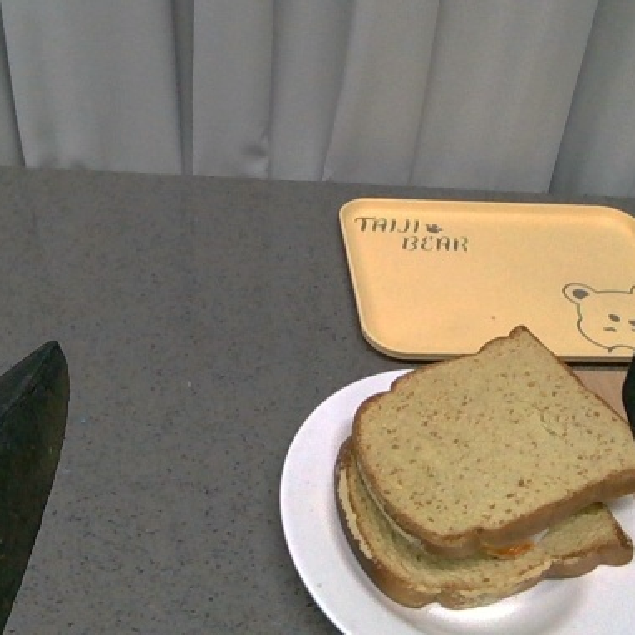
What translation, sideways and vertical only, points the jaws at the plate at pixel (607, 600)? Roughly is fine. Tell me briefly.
Move 15 cm right and 25 cm down.
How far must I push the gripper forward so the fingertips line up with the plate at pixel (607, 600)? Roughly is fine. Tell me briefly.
The plate at pixel (607, 600): 12 cm.
